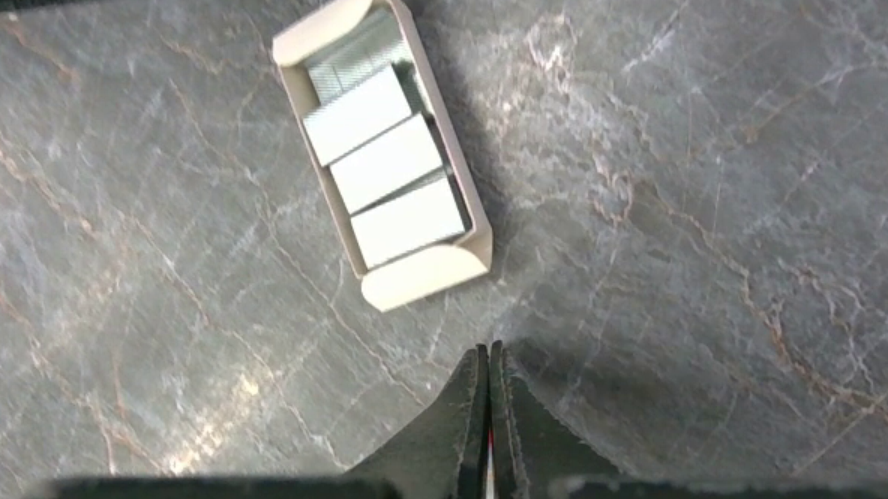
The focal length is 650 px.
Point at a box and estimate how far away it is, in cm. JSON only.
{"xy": [356, 38], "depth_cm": 14.4}
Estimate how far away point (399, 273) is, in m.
0.143
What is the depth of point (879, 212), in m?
0.122
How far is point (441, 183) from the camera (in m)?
0.138
